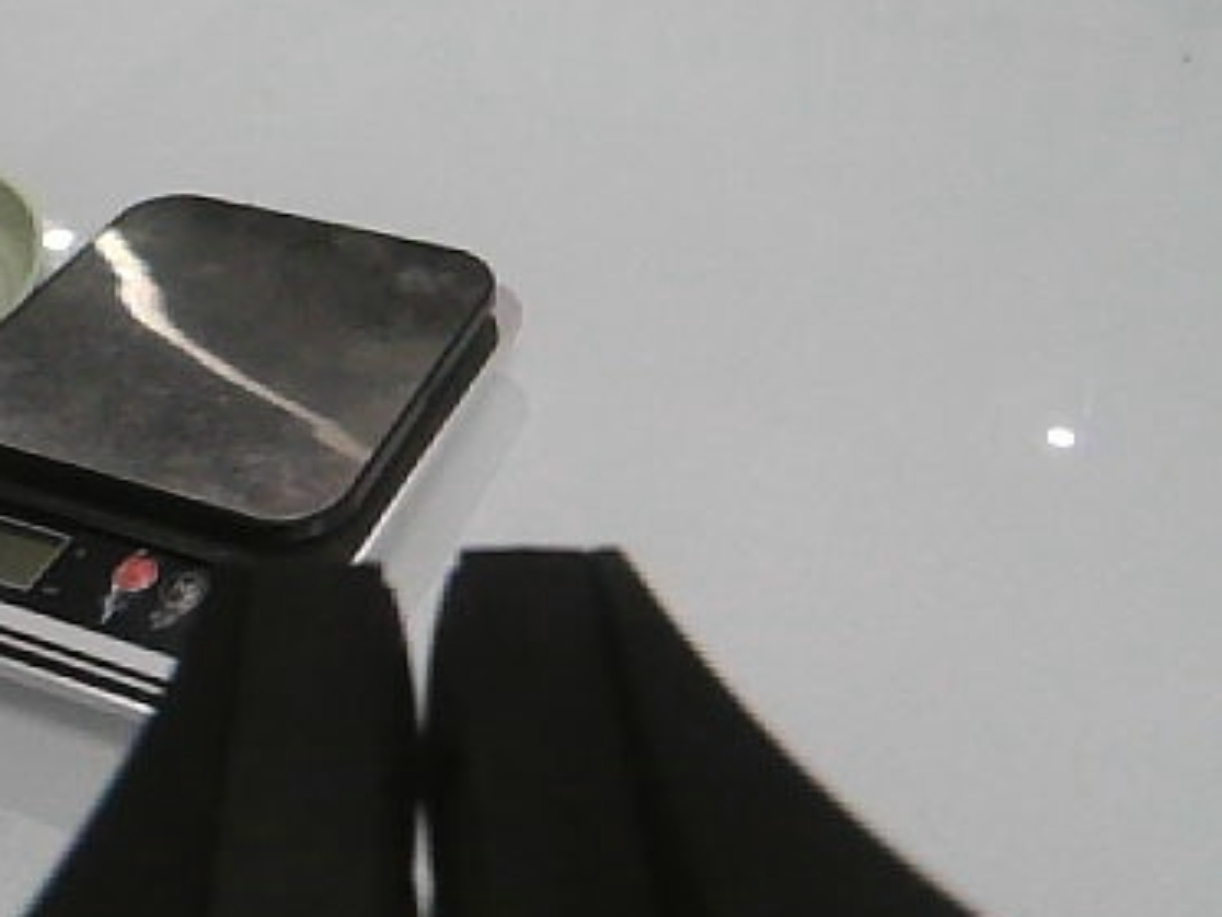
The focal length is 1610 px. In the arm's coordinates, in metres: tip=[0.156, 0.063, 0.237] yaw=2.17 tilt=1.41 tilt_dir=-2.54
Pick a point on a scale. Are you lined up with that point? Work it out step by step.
Scale: pixel (228, 386)
Where the gripper would land if it went straight down: (422, 678)
Error right in the picture: about -0.058 m
Error up in the picture: about 0.298 m
Picture right, in the arm's axes = (cos(yaw), sin(yaw)) = (cos(2.17), sin(2.17)) = (-0.564, 0.826)
Picture up, in the arm's axes = (-sin(yaw), cos(yaw)) = (-0.826, -0.564)
Move = error right * picture right + error up * picture up = -0.058 * (-0.564, 0.826) + 0.298 * (-0.826, -0.564) = (-0.213, -0.216) m
Target = tip + move = (0.156, 0.063) + (-0.213, -0.216) = (-0.057, -0.153) m
Distance to move = sqrt((-0.213)^2 + (-0.216)^2) = 0.303 m
Lined up (within 0.02 m)? 0.303 >= 0.02, so no
